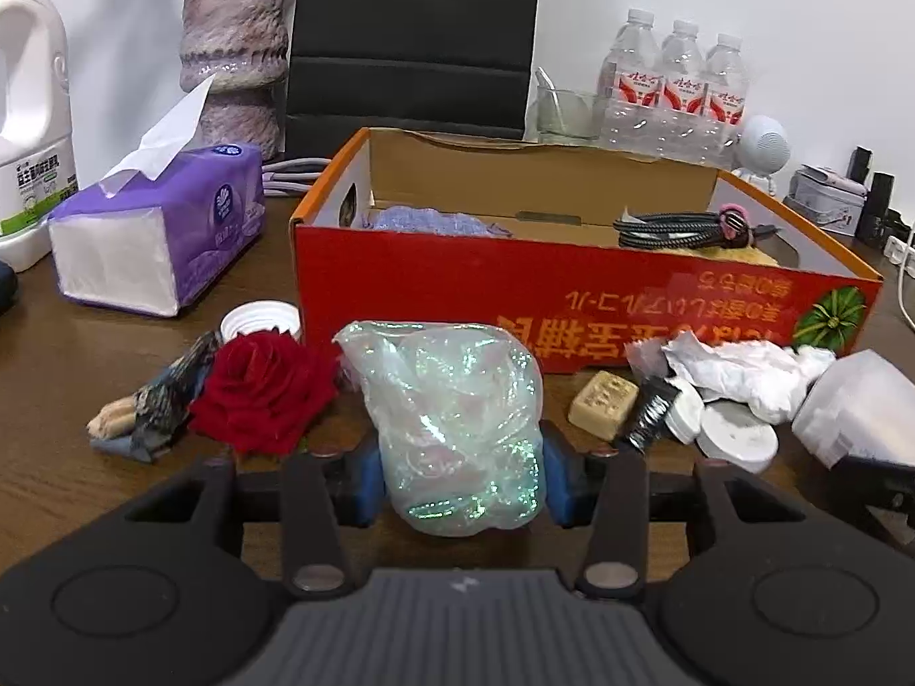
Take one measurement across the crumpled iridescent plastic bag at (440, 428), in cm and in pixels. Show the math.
Actual span ≈ 5.9 cm
Endpoints: (438, 323), (443, 536)
Span in pixels = √((443 - 438)² + (536 - 323)²) = 213 px
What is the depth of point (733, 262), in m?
0.21
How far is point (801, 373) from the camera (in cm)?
19.6
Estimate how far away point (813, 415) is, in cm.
17.3
